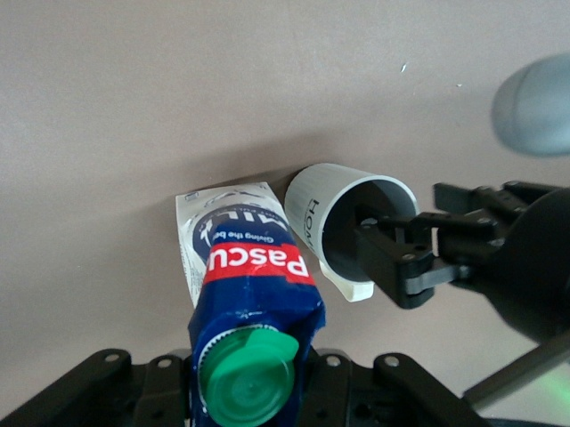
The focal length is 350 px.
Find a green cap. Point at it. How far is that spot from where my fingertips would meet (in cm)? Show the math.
Where the fingertips would meet: at (266, 347), depth ≈ 16.4 cm
Green cap: at (245, 378), depth ≈ 10.4 cm
Ahead = object depth − fingertip depth = 10.4 − 16.4 = -6.0 cm
Right of the fingertips ≈ -0.3 cm
Down from the fingertips ≈ -1.3 cm
Total distance = √(ahead² + right² + down²) = √((-6.0)² + (-0.3)² + (-1.3)²) = 6.1 cm
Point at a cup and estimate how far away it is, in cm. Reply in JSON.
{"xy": [313, 209], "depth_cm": 24.8}
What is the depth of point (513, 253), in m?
0.140
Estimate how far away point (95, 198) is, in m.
0.277
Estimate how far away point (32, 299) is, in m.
0.284
